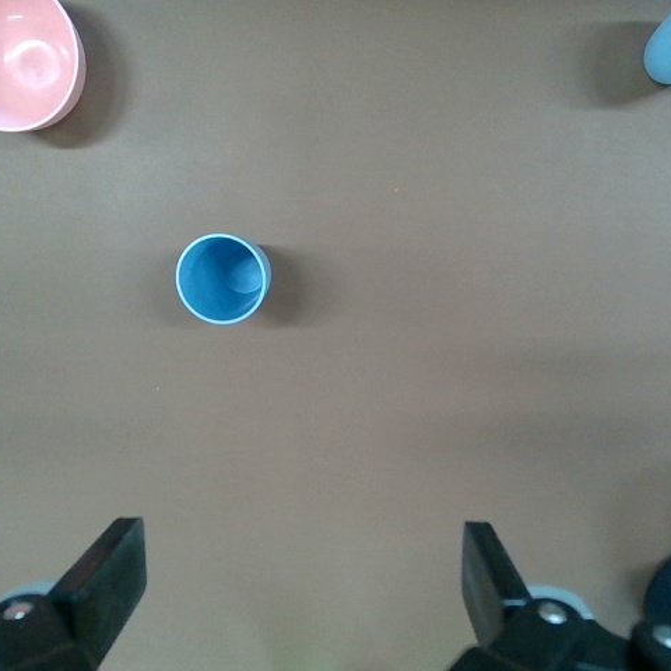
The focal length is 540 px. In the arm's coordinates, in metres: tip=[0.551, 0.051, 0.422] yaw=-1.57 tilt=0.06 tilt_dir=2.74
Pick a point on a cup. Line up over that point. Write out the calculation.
Cup: at (224, 273)
Spot straight below the gripper: (339, 327)
Gap right in the image: about -0.121 m
Gap up in the image: about 0.060 m
Image right, in the arm's axes = (cos(yaw), sin(yaw)) = (cos(-1.57), sin(-1.57)) = (0.001, -1.000)
Image up, in the arm's axes = (-sin(yaw), cos(yaw)) = (1.000, 0.001)
Move = gap right * image right + gap up * image up = -0.121 * (0.001, -1.000) + 0.060 * (1.000, 0.001) = (0.060, 0.121) m
Target = tip + move = (0.551, 0.051) + (0.060, 0.121) = (0.611, 0.172) m
Length of the move = sqrt(0.060^2 + 0.121^2) = 0.135 m
Lined up before moving (within 0.02 m)? 0.135 >= 0.02, so no
